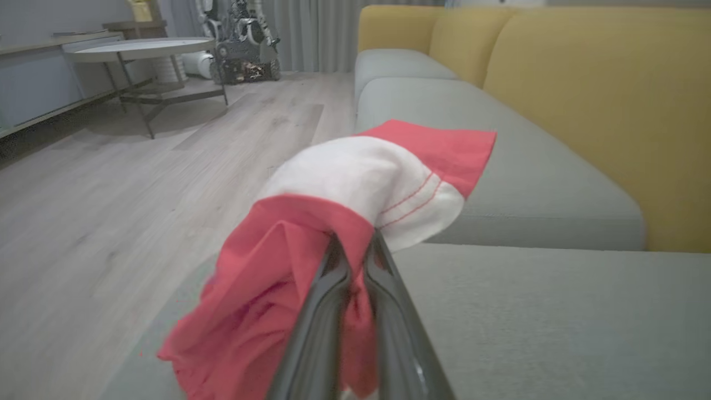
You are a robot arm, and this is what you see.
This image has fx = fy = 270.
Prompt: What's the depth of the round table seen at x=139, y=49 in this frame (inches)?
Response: 51.6 in

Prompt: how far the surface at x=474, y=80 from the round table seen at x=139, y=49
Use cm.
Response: 171.9 cm

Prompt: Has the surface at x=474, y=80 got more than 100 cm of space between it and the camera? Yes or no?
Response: yes

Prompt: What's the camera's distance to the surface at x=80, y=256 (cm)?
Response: 81.2 cm

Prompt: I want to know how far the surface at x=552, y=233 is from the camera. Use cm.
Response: 47.9 cm

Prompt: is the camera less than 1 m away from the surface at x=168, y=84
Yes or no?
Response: no

